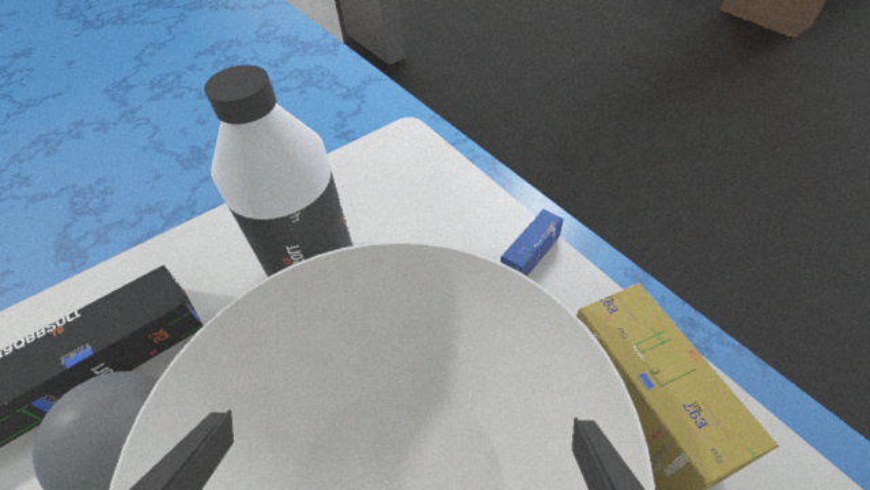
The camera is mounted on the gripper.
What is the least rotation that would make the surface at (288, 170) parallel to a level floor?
60°
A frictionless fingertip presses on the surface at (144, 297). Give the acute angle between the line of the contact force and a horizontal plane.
90°
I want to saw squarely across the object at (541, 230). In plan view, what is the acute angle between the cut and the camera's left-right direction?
43°
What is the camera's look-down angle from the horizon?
51°
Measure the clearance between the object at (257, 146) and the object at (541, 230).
10.0 cm
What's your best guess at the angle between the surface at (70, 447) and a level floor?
23°
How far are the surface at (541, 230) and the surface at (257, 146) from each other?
19.2 cm
